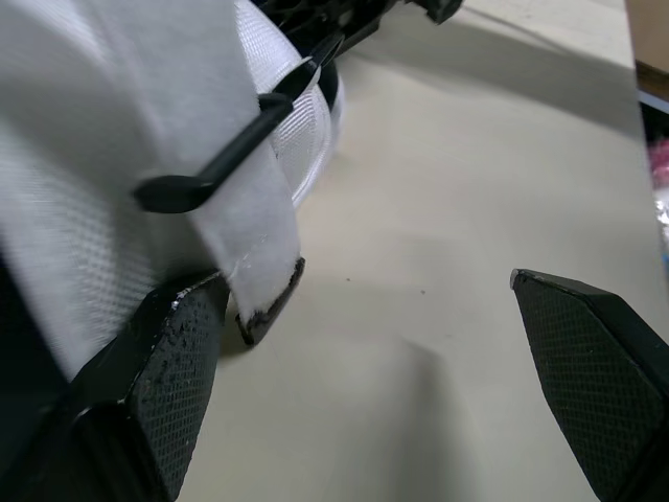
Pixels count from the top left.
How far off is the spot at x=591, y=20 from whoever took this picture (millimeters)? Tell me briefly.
It's 298 mm away.
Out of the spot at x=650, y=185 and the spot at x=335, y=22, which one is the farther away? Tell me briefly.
The spot at x=650, y=185 is further away.
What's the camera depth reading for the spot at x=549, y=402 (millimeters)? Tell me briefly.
Somewhere near 84 mm.
